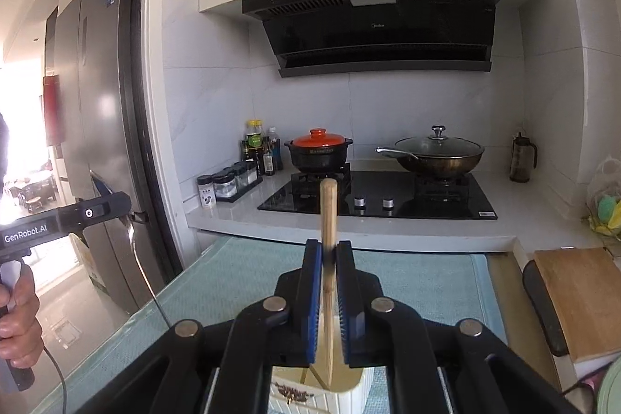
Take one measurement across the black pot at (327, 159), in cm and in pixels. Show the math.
Actual size ~ 19.7 cm
Opposite edges: (291, 157), (346, 155)
Size in pixels = sqrt((346 - 291)**2 + (157 - 155)**2) = 55 px
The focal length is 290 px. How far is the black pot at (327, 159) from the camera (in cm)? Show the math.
Distance = focal length * actual size / size in pixels = 290 * 19.7 / 55 = 103.9 cm
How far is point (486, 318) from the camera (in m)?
0.45
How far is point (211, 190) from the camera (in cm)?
93.3
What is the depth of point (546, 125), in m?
0.79
